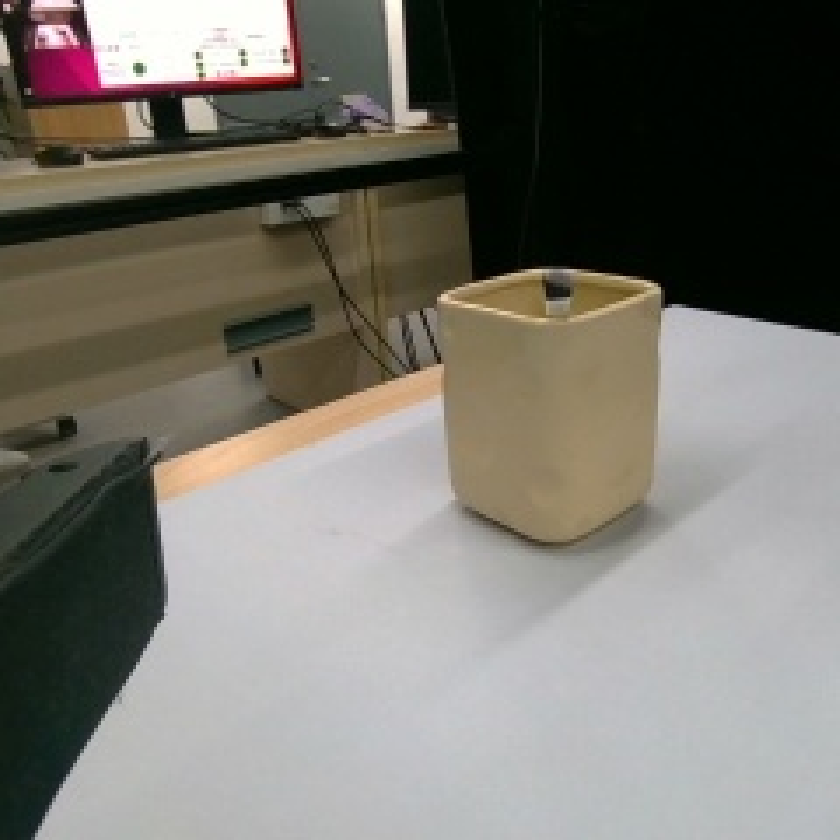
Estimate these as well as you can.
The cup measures 96 mm across.
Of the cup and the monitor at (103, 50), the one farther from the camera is the monitor.
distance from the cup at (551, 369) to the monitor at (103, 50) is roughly 1609 mm
